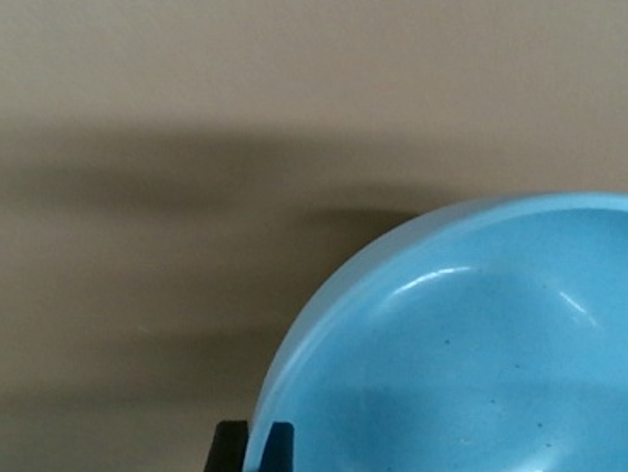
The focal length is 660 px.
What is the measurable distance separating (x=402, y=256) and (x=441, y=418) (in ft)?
0.22

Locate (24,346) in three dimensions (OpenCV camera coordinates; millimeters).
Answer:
(-112, 43, 253)

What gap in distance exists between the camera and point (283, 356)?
0.14m

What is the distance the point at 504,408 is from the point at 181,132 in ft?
0.48

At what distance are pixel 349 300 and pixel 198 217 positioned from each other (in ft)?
0.45

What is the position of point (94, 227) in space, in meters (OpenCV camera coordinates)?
(-0.083, -0.003, 0.246)

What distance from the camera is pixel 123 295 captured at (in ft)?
0.84

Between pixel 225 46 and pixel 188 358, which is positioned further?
pixel 188 358

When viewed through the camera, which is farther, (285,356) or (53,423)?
(53,423)

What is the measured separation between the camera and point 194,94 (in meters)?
0.24

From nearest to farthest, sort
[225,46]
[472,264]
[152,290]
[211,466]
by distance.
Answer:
[211,466] < [472,264] < [225,46] < [152,290]

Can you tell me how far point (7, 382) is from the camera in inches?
10.08

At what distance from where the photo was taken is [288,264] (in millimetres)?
269

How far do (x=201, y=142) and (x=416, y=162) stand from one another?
0.09m

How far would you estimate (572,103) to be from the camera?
0.28 meters

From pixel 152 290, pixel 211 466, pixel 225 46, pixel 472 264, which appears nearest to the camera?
pixel 211 466

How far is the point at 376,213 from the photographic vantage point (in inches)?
10.71

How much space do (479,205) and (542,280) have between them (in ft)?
0.14

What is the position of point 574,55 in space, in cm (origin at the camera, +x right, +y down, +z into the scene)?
(10.8, -7.5, 27.3)

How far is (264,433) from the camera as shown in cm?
14.0

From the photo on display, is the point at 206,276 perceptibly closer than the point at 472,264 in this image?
No

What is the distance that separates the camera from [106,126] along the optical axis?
236 mm

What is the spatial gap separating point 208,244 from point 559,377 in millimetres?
138
